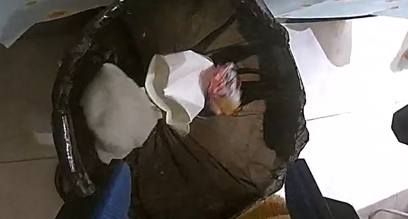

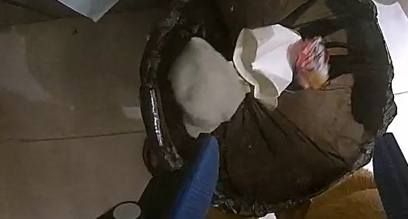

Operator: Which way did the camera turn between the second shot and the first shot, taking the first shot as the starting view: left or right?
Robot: Left.
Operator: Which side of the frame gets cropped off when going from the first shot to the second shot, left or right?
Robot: Right.
